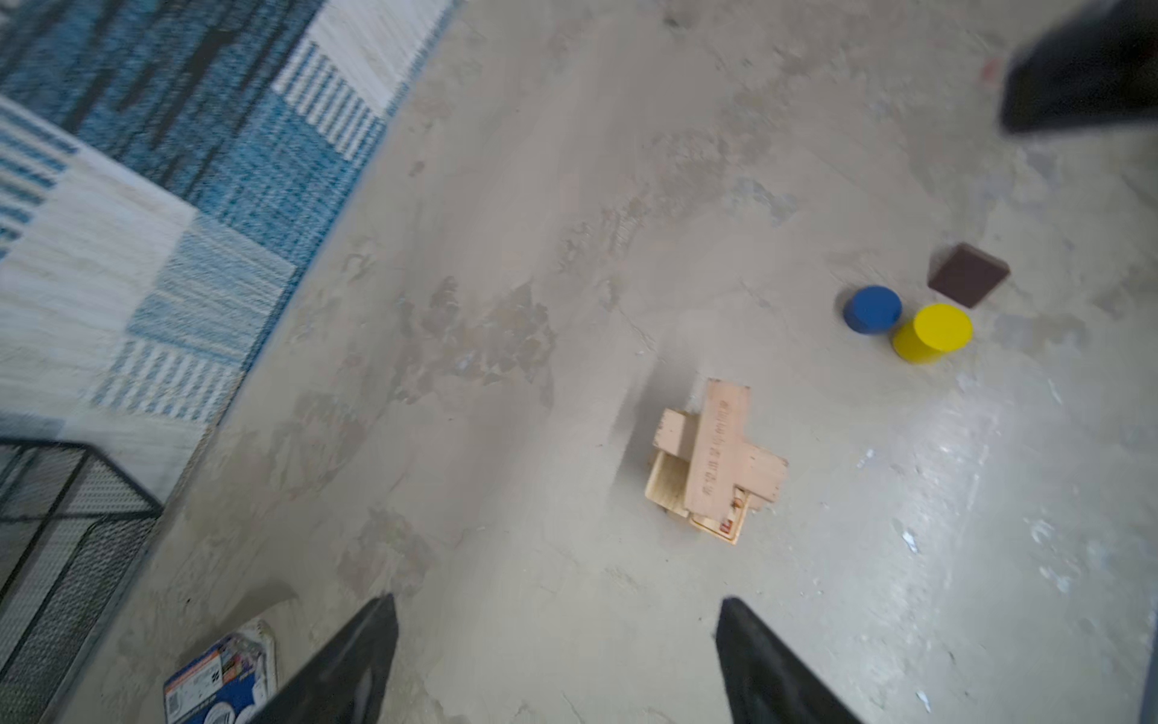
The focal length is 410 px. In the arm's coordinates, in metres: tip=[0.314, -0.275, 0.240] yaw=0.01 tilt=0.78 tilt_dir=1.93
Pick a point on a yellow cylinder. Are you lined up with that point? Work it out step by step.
Yellow cylinder: at (938, 330)
Where the gripper would land if lowered vertically: (648, 499)
Offset right in the picture ≈ 0.189 m
Offset up in the picture ≈ 0.101 m
Picture right, in the arm's axes = (cos(yaw), sin(yaw)) = (cos(0.01), sin(0.01)) = (1.000, 0.010)
Picture up, in the arm's axes = (-sin(yaw), cos(yaw)) = (-0.010, 1.000)
Move = offset right × picture right + offset up × picture up = 0.189 × (1.000, 0.010) + 0.101 × (-0.010, 1.000) = (0.188, 0.103) m
Target = tip + move = (0.314, -0.275) + (0.188, 0.103) = (0.502, -0.172) m
Distance to move = √(0.188² + 0.103²) = 0.214 m
Lined up (within 0.02 m)? 0.214 ≥ 0.02, so no
